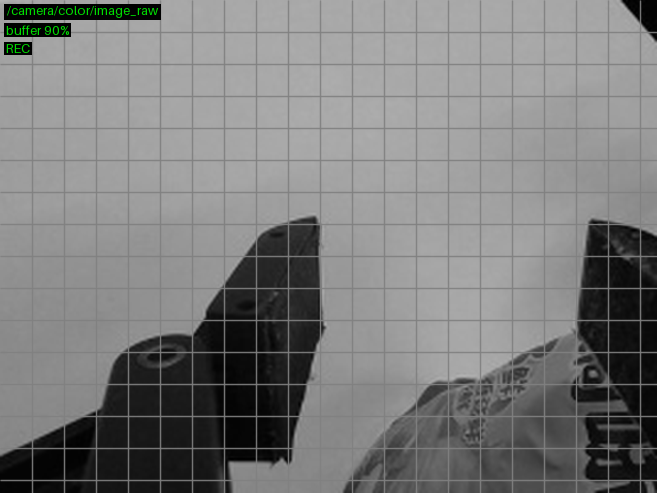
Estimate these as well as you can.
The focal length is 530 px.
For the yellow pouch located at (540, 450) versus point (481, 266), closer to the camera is the yellow pouch located at (540, 450).
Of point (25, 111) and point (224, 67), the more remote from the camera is point (224, 67).
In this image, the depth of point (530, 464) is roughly 13 centimetres.
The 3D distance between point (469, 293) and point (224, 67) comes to 18 centimetres.
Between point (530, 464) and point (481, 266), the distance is 17 centimetres.
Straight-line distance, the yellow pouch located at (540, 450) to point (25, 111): 24 centimetres.
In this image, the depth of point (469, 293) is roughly 28 centimetres.
